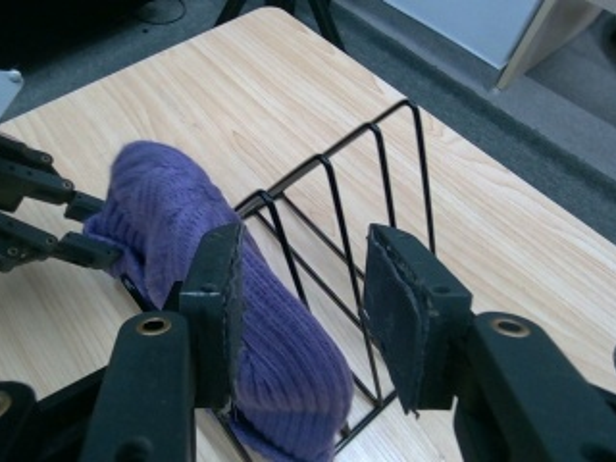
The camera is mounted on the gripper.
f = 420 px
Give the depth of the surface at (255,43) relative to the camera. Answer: 50.5 cm
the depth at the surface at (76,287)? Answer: 32.3 cm
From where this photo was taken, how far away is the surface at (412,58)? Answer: 146.9 cm
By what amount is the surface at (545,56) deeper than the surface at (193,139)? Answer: 107.4 cm
